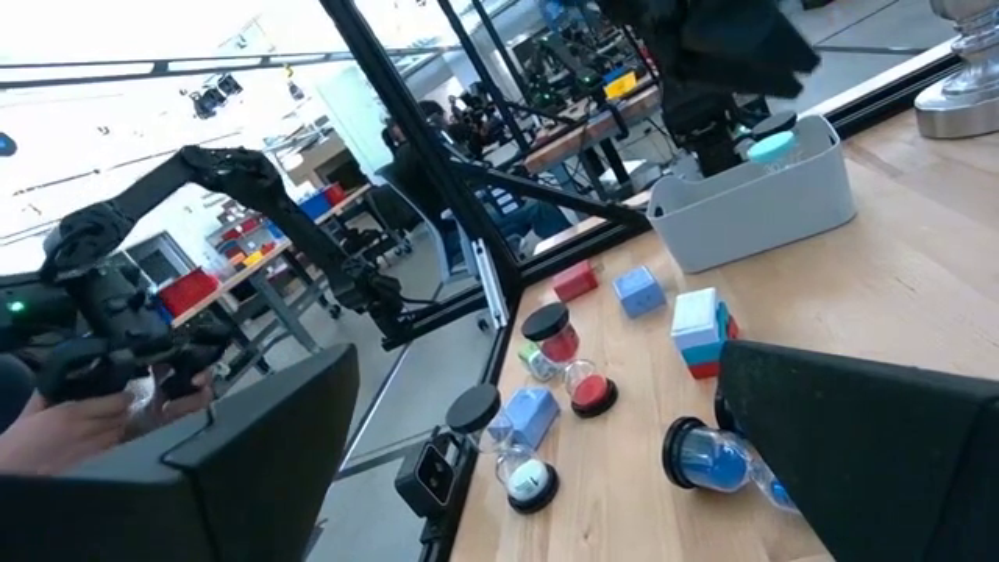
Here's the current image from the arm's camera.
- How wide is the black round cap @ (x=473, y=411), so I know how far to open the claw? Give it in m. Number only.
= 0.043
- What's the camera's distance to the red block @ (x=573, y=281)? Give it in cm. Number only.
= 69.8
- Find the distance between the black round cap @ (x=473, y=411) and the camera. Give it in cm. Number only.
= 37.9
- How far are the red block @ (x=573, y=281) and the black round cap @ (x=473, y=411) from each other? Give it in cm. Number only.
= 35.4
